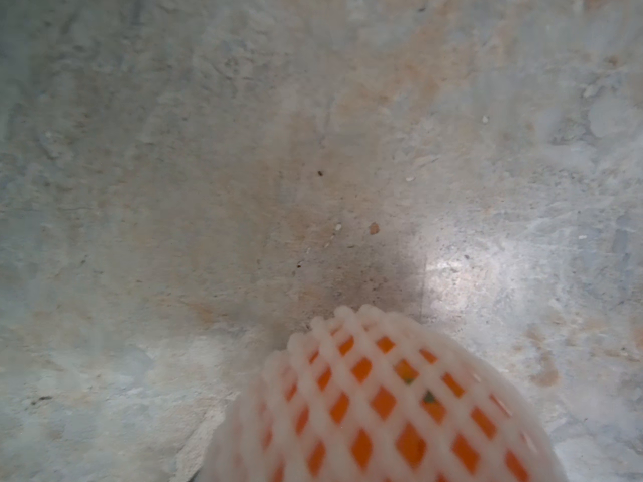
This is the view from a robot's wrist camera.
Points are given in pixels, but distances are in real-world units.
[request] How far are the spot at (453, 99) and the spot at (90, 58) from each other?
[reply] My estimate is 102 mm.
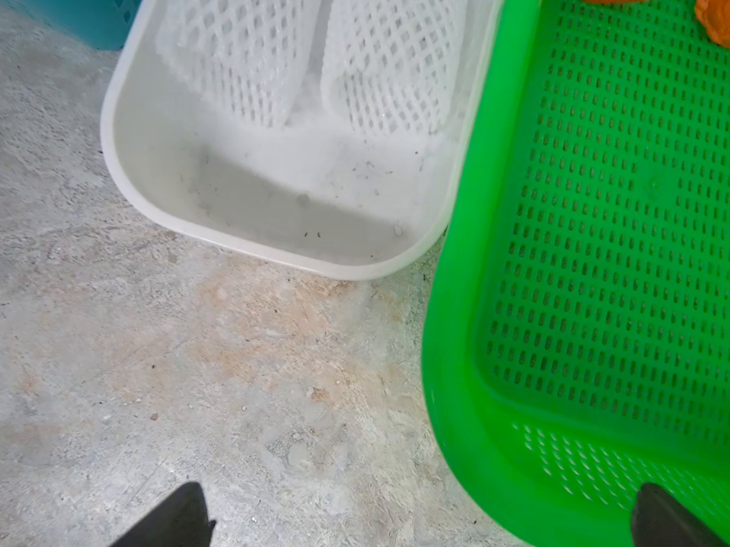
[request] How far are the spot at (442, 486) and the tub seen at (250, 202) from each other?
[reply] My estimate is 190 mm.
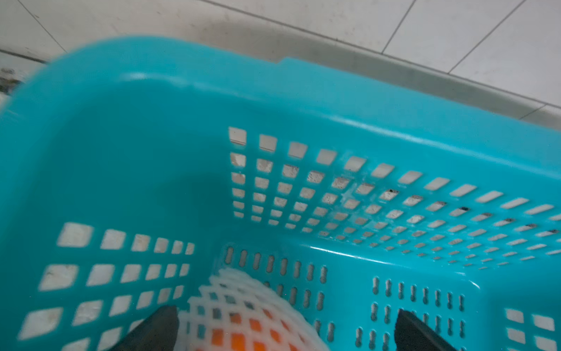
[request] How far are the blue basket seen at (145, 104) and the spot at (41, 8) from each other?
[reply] My estimate is 162 mm.
